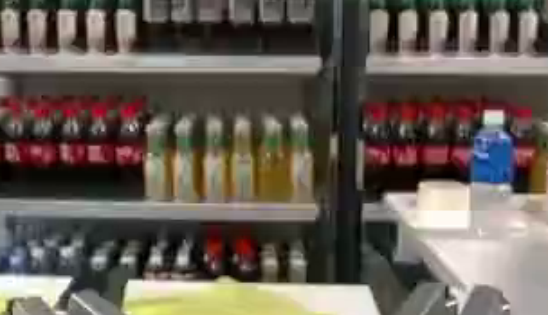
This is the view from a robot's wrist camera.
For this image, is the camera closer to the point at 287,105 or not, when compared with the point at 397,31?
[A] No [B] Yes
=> [A]
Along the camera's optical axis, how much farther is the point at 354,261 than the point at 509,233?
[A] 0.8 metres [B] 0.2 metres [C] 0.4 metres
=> [C]
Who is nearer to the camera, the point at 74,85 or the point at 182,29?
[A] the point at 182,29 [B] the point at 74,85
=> [A]
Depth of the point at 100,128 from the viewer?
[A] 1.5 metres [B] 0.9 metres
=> [A]
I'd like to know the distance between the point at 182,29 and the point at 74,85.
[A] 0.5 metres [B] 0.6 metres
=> [A]
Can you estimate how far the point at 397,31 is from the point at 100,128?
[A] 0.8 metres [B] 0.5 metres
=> [A]
